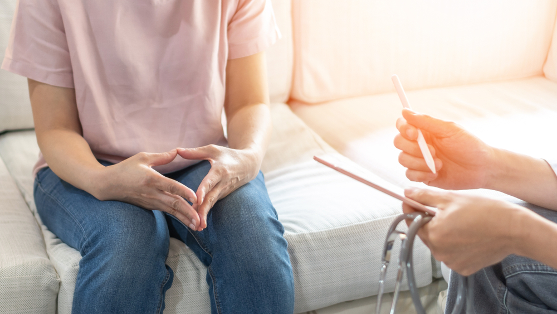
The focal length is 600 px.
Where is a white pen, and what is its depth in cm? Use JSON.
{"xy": [419, 132], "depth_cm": 91.5}
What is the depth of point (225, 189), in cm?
97.2
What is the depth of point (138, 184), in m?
0.913
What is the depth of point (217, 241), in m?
0.942
